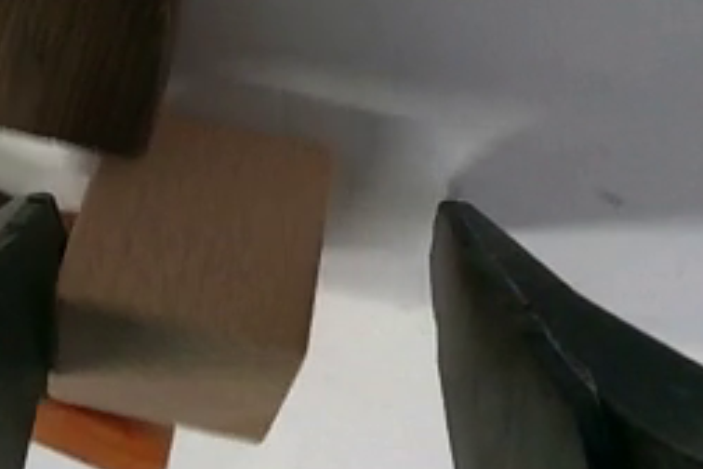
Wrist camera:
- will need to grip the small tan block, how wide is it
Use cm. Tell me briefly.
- About 2.9 cm across.
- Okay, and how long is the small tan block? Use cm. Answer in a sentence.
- I'd put the small tan block at 4.1 cm.
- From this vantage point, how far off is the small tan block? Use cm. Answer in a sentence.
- It's about 12.7 cm away.
